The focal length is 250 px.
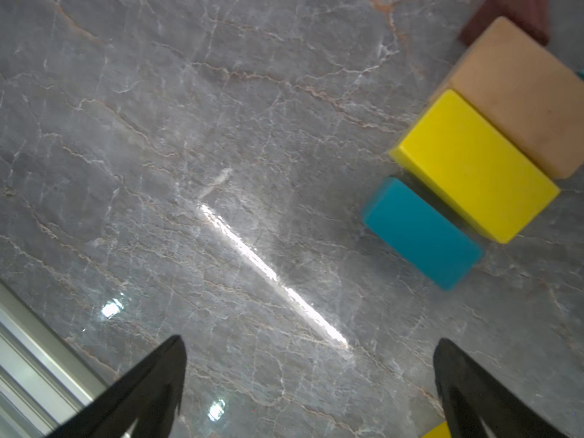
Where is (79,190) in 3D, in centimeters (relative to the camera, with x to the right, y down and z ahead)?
(-14.2, -1.8, 17.4)

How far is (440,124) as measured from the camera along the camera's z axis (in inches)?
3.85

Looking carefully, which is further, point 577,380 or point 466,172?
point 577,380

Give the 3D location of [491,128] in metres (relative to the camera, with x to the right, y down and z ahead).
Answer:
(0.081, -0.034, 0.094)

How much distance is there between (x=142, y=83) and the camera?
155 mm

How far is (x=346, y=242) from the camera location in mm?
143

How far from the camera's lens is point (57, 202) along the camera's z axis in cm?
17.9

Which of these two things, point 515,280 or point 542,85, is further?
point 515,280

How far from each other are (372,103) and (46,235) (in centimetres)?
23.2

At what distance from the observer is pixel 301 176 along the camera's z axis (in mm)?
143

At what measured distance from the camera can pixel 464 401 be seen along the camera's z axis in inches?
3.05

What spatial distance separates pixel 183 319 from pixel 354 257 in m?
0.120

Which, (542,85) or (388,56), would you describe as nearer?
(542,85)

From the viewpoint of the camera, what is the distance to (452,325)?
13.7cm

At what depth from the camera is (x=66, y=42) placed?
16.1 centimetres

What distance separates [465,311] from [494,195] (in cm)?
7.0

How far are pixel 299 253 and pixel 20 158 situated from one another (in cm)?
20.1

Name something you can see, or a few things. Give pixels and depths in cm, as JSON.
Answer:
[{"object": "yellow bar", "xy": [475, 164], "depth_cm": 9.7}]
